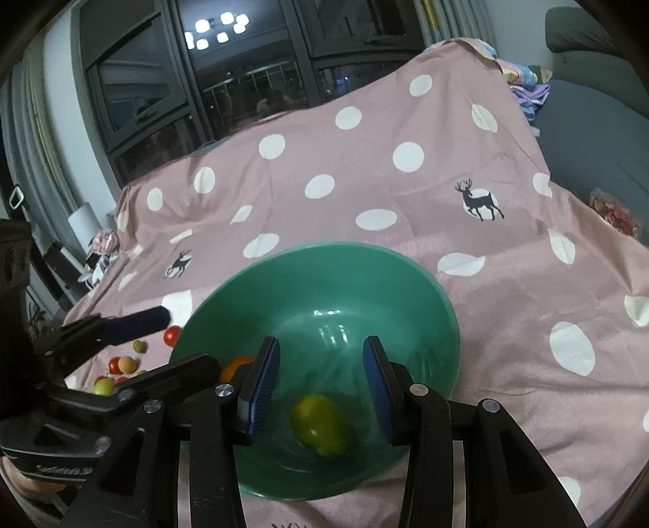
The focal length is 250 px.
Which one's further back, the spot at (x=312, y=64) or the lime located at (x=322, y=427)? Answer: The spot at (x=312, y=64).
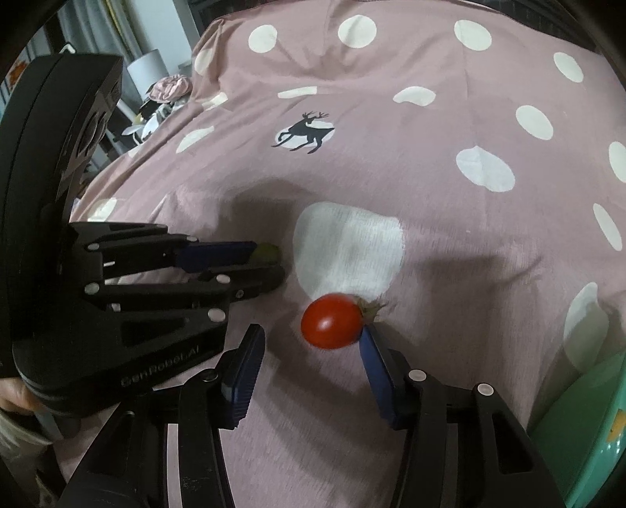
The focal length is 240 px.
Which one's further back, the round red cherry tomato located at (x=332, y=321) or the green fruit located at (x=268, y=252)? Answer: The green fruit.
